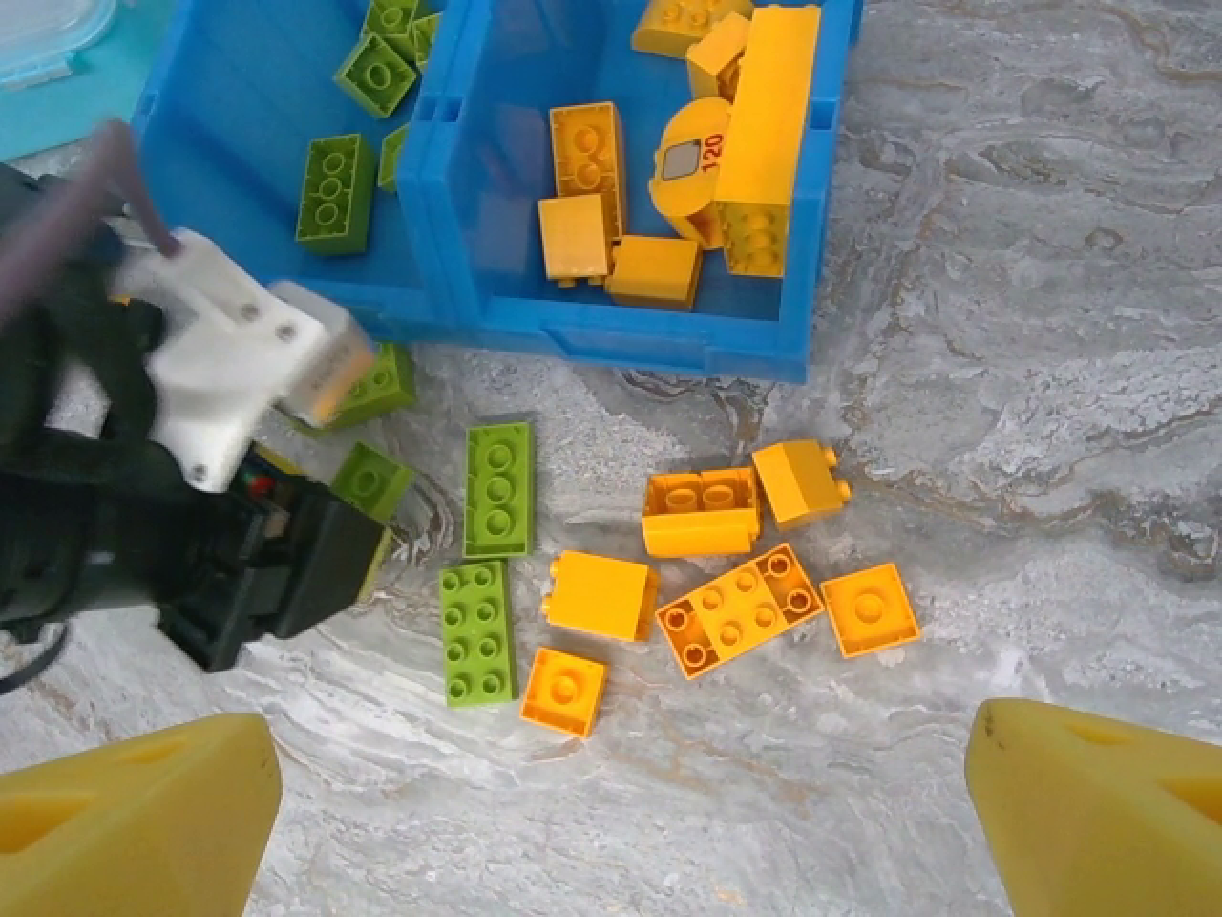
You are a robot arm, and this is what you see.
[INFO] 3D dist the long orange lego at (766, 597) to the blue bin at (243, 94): 35.1 centimetres
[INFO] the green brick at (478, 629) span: 6.2 centimetres
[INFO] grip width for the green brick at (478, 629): 3.2 centimetres
